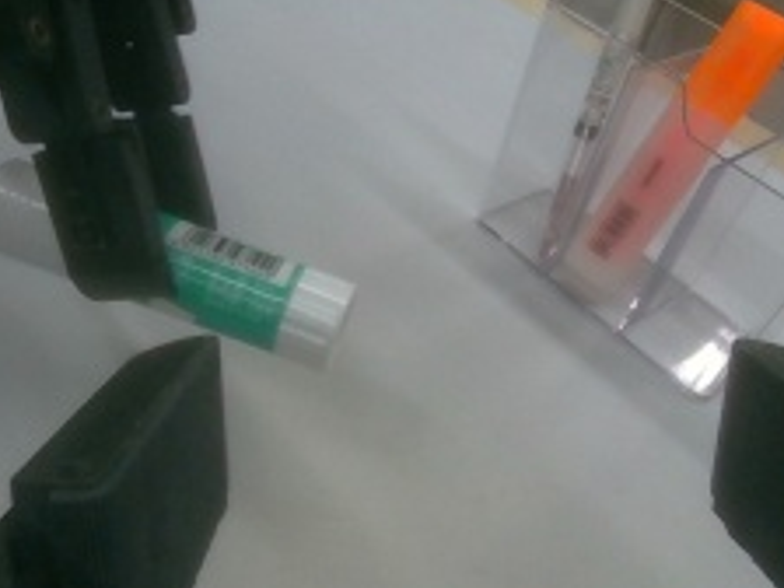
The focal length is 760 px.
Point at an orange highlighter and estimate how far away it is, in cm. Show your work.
Pixel: (750, 47)
Opposite edges: (582, 292), (773, 11)
Size in pixels = √((773 − 582)² + (292 − 11)²) = 340 px
Physical size ≈ 12.0 cm
Distance = focal length × physical size / size in pixels = 760 × 12.0 / 340 = 26.8 cm
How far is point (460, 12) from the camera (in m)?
0.506
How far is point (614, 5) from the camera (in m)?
0.306
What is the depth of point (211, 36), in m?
0.411
